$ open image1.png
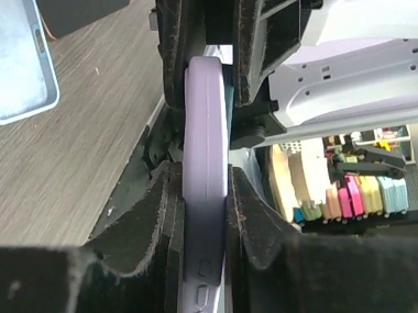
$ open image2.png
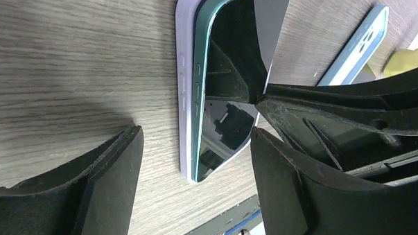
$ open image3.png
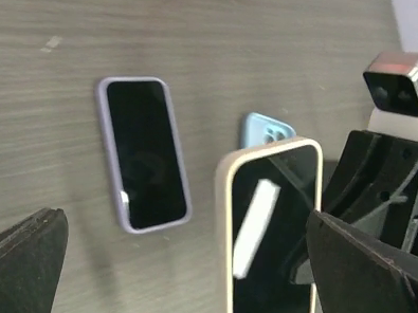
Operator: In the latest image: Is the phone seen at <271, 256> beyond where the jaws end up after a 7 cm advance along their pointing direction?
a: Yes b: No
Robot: b
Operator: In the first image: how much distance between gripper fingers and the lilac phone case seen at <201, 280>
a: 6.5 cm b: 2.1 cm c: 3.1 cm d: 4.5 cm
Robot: d
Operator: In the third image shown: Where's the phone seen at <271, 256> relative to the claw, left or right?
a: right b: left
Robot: a
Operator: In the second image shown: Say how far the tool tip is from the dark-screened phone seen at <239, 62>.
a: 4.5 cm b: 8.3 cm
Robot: a
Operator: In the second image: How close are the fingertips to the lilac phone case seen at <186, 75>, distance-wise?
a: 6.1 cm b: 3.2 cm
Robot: b
